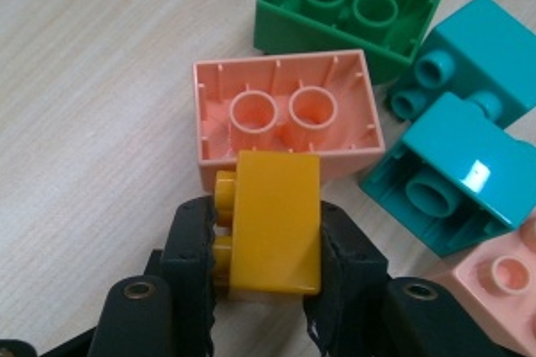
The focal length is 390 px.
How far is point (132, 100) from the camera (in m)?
0.132
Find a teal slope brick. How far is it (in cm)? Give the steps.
Pixel: (460, 180)
Opposite edges: (405, 131), (515, 226)
Span in the image = √((515 − 405)² + (226 − 131)²) = 145 px
Actual span ≈ 3.1 cm
Depth = focal length × actual span / span in the image = 390 × 3.1 / 145 = 8.3 cm
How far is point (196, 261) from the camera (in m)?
0.068
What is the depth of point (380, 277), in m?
0.067
